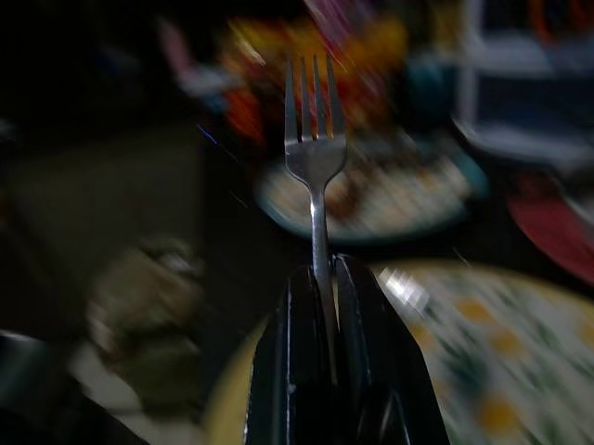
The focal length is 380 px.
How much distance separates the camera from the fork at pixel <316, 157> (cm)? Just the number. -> 14.5
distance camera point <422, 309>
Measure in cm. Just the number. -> 22.4
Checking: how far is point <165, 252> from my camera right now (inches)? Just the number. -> 38.2
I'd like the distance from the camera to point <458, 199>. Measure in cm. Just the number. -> 32.8
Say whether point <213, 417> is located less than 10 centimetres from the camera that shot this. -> nope
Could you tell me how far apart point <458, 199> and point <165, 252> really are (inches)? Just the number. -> 31.9
